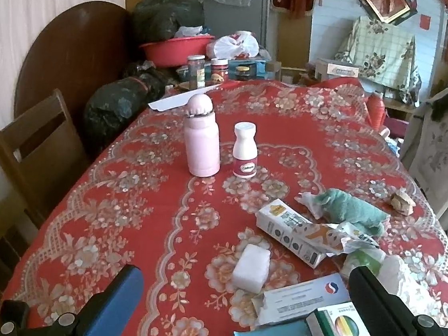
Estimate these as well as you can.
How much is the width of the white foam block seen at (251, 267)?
~4.4 cm
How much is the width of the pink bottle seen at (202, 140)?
~6.8 cm
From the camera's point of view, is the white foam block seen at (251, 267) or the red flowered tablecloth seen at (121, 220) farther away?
the red flowered tablecloth
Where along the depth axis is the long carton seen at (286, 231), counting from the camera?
~34.9 cm
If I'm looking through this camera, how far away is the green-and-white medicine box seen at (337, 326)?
~22.0 cm
